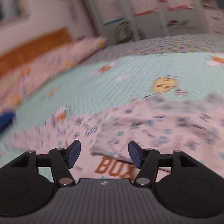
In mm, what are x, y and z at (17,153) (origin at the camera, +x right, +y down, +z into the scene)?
(-289, 128, 311)

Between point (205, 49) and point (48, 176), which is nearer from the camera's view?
point (48, 176)

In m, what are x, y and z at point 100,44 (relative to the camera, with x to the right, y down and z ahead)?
(-0.129, -0.814, 1.431)

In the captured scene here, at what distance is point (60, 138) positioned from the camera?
1.001 ft

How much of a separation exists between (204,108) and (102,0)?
261.8 cm

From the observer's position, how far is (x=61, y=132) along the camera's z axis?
1.077 feet

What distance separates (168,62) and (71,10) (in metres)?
2.29

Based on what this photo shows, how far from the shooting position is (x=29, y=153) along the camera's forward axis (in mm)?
76

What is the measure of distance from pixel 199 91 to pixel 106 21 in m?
2.46

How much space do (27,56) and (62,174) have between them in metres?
1.64

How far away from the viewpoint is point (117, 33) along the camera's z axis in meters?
2.16

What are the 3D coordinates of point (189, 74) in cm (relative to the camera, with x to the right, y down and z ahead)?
(25.8, -12.4, 36.5)

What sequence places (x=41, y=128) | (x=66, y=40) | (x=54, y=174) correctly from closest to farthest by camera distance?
(x=54, y=174) → (x=41, y=128) → (x=66, y=40)

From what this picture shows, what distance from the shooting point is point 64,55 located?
1127 millimetres

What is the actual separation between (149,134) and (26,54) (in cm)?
159.7

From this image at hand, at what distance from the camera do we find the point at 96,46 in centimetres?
137.9

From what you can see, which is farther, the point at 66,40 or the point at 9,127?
the point at 66,40

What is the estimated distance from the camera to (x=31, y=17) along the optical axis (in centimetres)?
122.0

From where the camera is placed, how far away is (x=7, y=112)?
1.671ft

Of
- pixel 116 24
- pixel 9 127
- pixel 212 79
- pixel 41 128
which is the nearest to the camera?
pixel 212 79

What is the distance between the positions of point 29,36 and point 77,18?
109.2 cm

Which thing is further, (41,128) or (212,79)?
(41,128)

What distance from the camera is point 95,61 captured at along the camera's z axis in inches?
39.55
